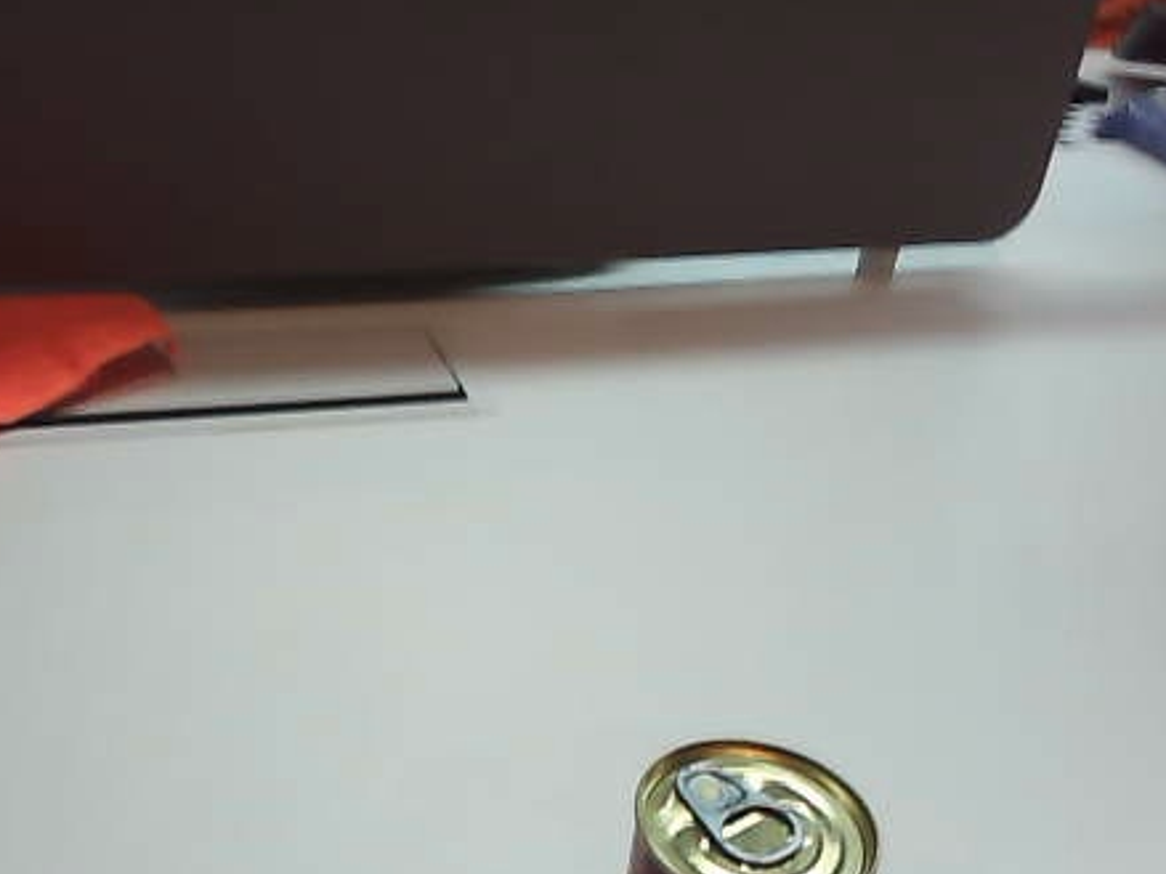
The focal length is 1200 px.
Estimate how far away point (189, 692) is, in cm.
41.5
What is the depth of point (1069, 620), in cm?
47.6
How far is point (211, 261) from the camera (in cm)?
66.9
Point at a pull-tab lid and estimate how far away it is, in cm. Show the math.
Pixel: (747, 822)
Opposite edges: (637, 793), (872, 860)
Apparent size = sqrt((872 - 637)^2 + (860 - 793)^2) = 244 px
Real size ≈ 5.1 cm
Distance = focal length * real size / apparent size = 1200 * 5.1 / 244 = 25.1 cm
